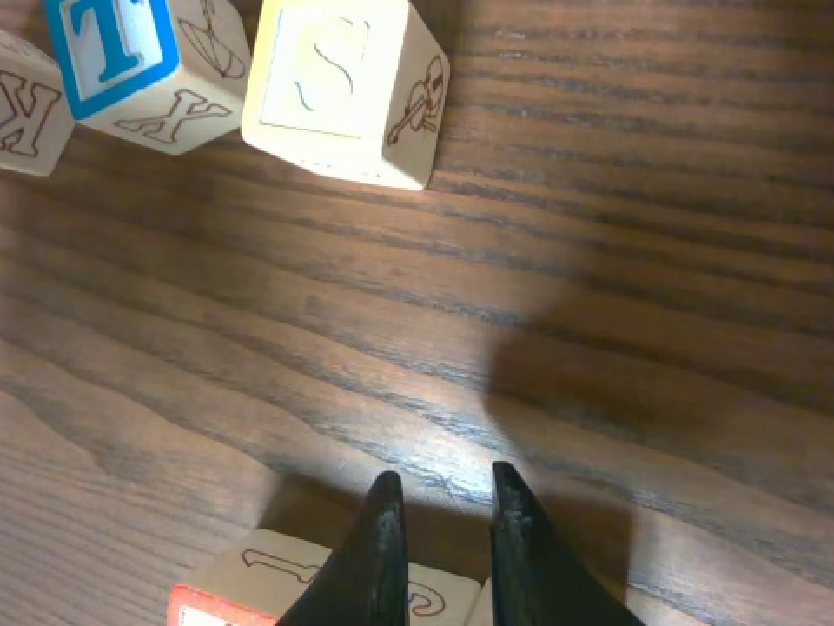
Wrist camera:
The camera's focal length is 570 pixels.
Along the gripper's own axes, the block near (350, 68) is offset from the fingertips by 0.6 inches to the left, 2.7 inches up and 1.5 inches forward.
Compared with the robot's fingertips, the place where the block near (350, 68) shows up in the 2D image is higher.
